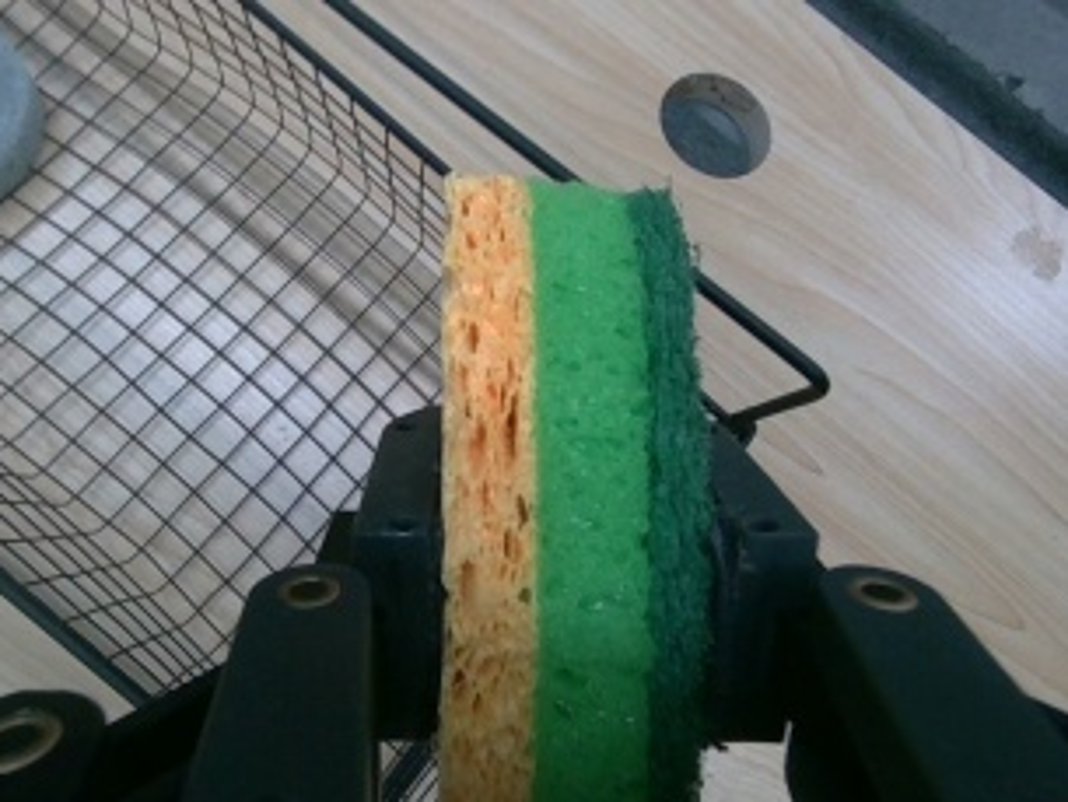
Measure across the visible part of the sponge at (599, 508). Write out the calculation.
Actual span: about 2.6 cm
Edge pixels: (445, 507), (708, 510)
Span in the image = sqrt((708 - 445)^2 + (510 - 507)^2) = 263 px
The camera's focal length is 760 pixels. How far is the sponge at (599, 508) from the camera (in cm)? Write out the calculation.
Depth = focal length * actual span / span in the image = 760 * 2.6 / 263 = 7.5 cm
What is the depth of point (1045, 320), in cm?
32.4
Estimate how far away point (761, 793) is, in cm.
25.3
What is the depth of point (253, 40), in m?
0.273
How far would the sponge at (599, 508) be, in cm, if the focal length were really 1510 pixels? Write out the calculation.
Depth = focal length * actual span / span in the image = 1510 * 2.6 / 263 = 14.9 cm
